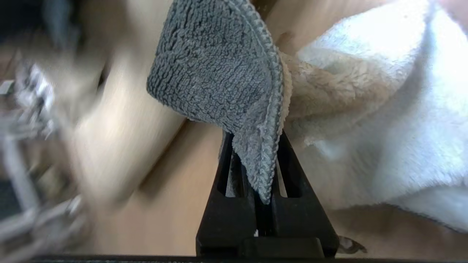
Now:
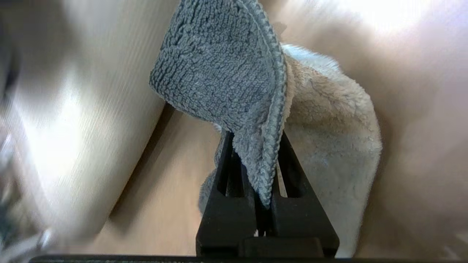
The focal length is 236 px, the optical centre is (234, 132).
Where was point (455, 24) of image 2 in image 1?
out of view
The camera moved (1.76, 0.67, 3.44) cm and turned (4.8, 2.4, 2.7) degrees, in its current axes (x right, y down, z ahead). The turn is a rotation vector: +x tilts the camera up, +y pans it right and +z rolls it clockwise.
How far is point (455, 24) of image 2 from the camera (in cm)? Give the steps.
Match in image 1: out of view, so can't triangulate
Estimated depth: about 12.3 cm
